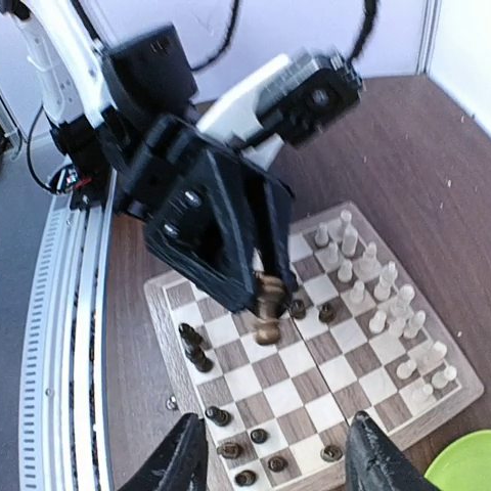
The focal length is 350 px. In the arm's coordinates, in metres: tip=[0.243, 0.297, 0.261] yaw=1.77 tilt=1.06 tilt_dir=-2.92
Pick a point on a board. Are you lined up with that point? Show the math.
Board: pixel (301, 388)
Spot straight below the gripper: (289, 455)
Offset right in the picture ≈ 0.013 m
Offset up in the picture ≈ 0.066 m
Picture right, in the arm's axes = (cos(yaw), sin(yaw)) = (cos(1.77), sin(1.77)) = (-0.198, 0.980)
Picture up, in the arm's axes = (-sin(yaw), cos(yaw)) = (-0.980, -0.198)
Move = offset right × picture right + offset up × picture up = 0.013 × (-0.198, 0.980) + 0.066 × (-0.980, -0.198) = (-0.067, 0.000) m
Goal = tip + move = (0.243, 0.297) + (-0.067, 0.000) = (0.176, 0.297) m
Distance to move = √((-0.067)² + 0.000²) = 0.067 m
Lined up (within 0.02 m)? 0.067 ≥ 0.02, so no
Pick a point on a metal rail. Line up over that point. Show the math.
Metal rail: pixel (62, 411)
Spot straight below the gripper: (289, 455)
Offset right in the picture ≈ -0.261 m
Offset up in the picture ≈ 0.029 m
Picture right, in the arm's axes = (cos(yaw), sin(yaw)) = (cos(1.77), sin(1.77)) = (-0.198, 0.980)
Picture up, in the arm's axes = (-sin(yaw), cos(yaw)) = (-0.980, -0.198)
Move = offset right × picture right + offset up × picture up = -0.261 × (-0.198, 0.980) + 0.029 × (-0.980, -0.198) = (0.023, -0.262) m
Goal = tip + move = (0.243, 0.297) + (0.023, -0.262) = (0.266, 0.035) m
Distance to move = √(0.023² + (-0.262)²) = 0.263 m
Lined up to begin with (within 0.02 m)? 0.263 ≥ 0.02, so no
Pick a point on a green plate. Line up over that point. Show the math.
Green plate: pixel (487, 459)
Spot straight below the gripper: (289, 455)
Offset right in the picture ≈ 0.203 m
Offset up in the picture ≈ -0.035 m
Picture right, in the arm's axes = (cos(yaw), sin(yaw)) = (cos(1.77), sin(1.77)) = (-0.198, 0.980)
Picture up, in the arm's axes = (-sin(yaw), cos(yaw)) = (-0.980, -0.198)
Move = offset right × picture right + offset up × picture up = 0.203 × (-0.198, 0.980) + (-0.035) × (-0.980, -0.198) = (-0.006, 0.206) m
Goal = tip + move = (0.243, 0.297) + (-0.006, 0.206) = (0.237, 0.503) m
Distance to move = √((-0.006)² + 0.206²) = 0.206 m
Lined up to begin with (within 0.02 m)? 0.206 ≥ 0.02, so no
